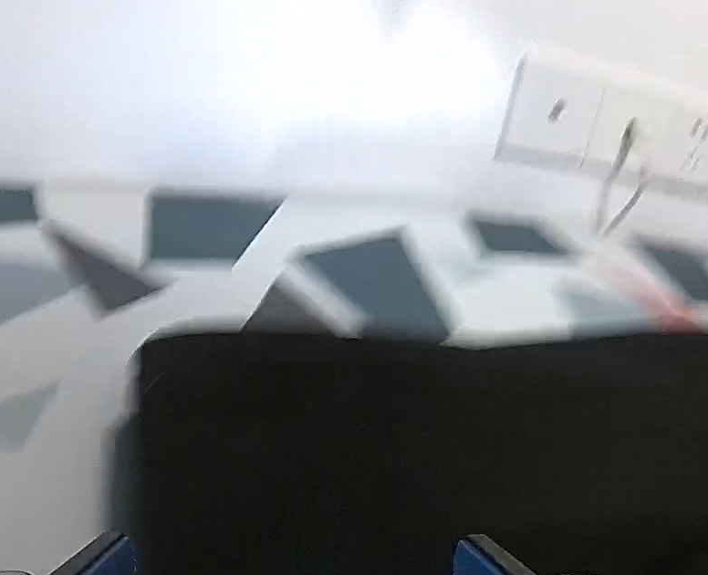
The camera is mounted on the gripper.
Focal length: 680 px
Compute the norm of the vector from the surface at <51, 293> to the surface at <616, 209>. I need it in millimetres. about 515mm
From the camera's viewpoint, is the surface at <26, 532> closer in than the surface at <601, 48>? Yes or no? yes
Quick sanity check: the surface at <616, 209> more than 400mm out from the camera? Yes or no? yes
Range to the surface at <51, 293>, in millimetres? about 413mm
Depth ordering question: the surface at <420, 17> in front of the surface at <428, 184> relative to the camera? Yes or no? yes
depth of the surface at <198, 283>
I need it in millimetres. about 448mm
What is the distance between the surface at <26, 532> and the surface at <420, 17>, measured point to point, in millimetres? about 456mm
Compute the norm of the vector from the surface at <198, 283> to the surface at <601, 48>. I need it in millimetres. about 398mm
